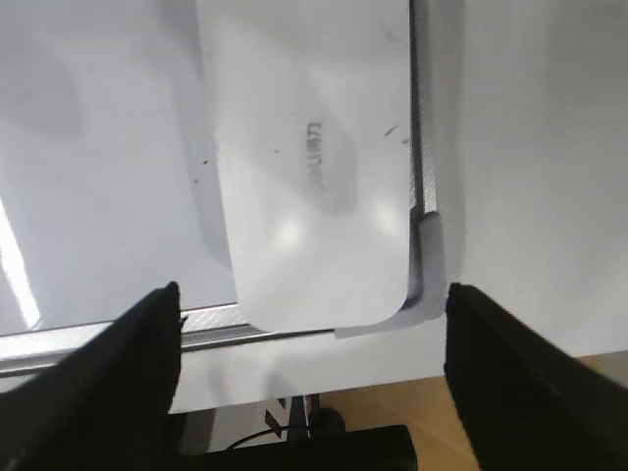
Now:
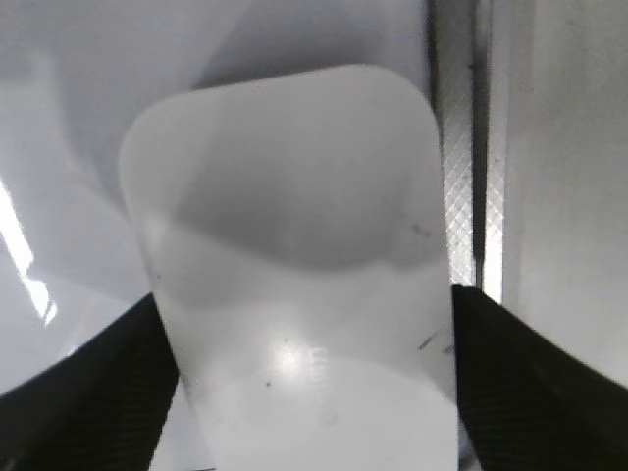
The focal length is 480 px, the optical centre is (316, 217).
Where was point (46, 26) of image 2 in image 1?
out of view
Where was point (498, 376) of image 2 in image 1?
on the gripper
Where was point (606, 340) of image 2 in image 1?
[521, 218]
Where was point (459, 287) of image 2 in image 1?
on the gripper
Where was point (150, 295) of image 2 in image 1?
on the gripper
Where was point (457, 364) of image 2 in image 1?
on the gripper
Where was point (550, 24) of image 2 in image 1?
out of view
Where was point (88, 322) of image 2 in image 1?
[116, 179]
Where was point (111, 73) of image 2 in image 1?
out of view
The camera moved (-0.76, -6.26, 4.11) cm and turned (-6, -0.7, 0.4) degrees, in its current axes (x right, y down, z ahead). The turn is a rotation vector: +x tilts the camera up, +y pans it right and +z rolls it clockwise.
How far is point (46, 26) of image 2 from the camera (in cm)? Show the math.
In image 1: out of view, so can't triangulate
Depth by eye: about 10.4 cm
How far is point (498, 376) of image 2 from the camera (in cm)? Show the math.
In image 1: it moves with the camera, so can't triangulate
Depth by eye: about 9.2 cm
